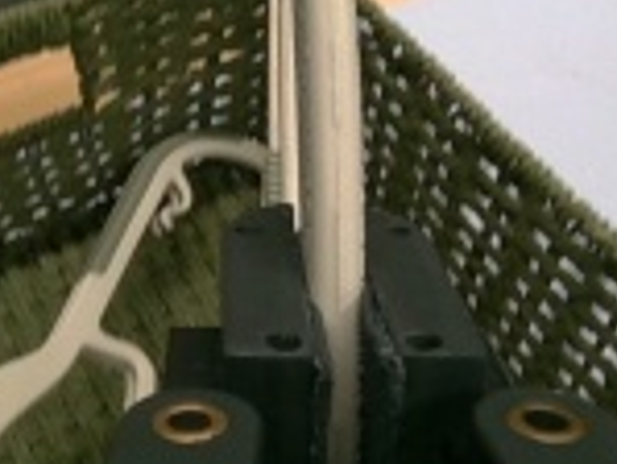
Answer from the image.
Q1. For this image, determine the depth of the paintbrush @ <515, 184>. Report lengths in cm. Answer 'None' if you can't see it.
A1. None

Q2. Estimate the distance between the camera and the basket @ <594, 292>. Report lengths in cm. Answer 'None' if you can't see it.
A2. 26.3 centimeters

